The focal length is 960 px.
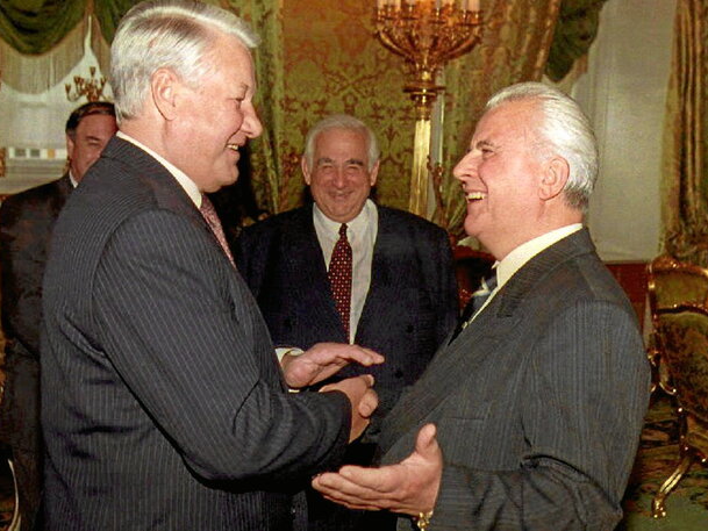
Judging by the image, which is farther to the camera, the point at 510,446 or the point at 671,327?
the point at 671,327

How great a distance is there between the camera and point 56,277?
1.74 metres

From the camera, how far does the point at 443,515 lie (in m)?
1.71

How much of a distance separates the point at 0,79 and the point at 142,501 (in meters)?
4.12

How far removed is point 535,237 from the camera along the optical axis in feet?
6.63

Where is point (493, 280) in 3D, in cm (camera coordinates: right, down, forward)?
(32, 3, 223)

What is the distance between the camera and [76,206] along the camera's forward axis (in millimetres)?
1753

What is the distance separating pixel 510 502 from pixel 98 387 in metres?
0.76

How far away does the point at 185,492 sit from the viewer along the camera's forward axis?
5.63ft

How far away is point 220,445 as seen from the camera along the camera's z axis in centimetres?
160

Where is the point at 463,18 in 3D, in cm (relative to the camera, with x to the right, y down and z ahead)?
(63, -143, 555)

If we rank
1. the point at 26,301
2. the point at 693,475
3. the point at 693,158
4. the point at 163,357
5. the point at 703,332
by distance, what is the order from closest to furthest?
1. the point at 163,357
2. the point at 26,301
3. the point at 703,332
4. the point at 693,475
5. the point at 693,158

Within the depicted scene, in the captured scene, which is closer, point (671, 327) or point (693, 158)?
point (671, 327)

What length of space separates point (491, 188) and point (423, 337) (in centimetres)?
145

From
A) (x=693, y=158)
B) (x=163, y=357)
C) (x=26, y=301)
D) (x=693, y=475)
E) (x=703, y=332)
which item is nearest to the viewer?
(x=163, y=357)

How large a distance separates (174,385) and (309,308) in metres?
1.84

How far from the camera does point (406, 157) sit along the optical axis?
19.9 ft

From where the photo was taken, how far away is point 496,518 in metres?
1.72

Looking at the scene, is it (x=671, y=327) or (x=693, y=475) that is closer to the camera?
(x=671, y=327)

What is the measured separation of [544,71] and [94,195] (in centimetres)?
559

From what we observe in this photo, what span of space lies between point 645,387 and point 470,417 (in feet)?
1.08

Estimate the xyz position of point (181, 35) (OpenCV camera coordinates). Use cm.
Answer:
(-32, -42, 177)

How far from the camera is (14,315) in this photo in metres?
3.25
